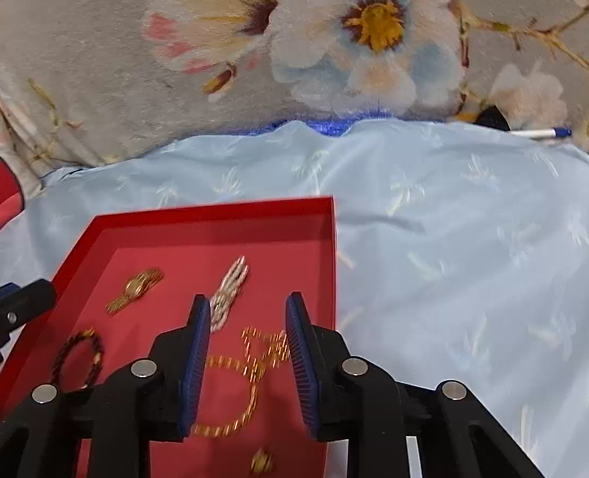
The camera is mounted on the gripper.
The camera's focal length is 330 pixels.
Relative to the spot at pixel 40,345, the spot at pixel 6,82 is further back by 13.8cm.
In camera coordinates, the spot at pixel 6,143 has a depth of 40.3cm.
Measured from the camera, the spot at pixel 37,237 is 34.9cm away.
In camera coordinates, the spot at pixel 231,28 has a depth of 30.5cm.
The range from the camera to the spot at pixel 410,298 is 23.7cm.
